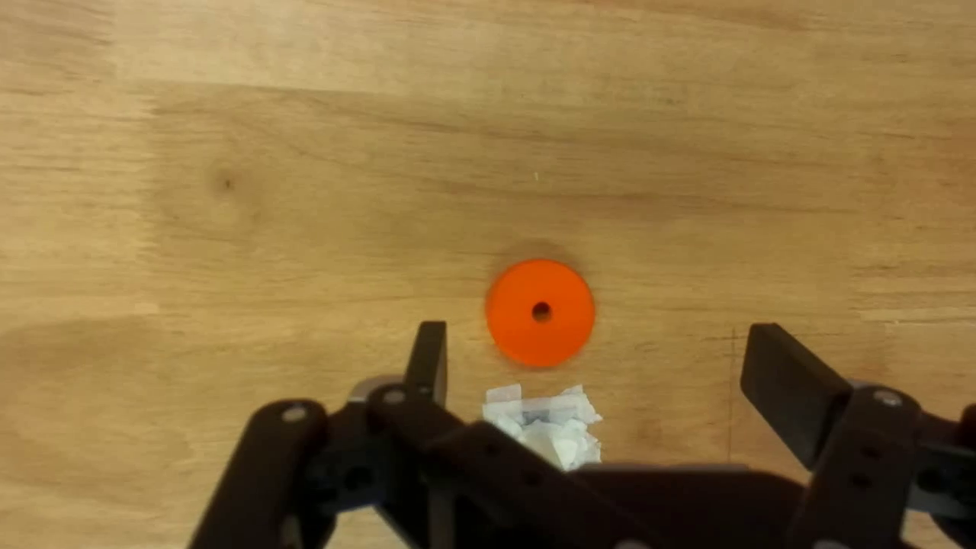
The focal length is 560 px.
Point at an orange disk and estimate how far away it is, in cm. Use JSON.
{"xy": [540, 313], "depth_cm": 19.4}
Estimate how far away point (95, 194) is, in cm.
18.0
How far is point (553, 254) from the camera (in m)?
0.199
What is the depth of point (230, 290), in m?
0.186
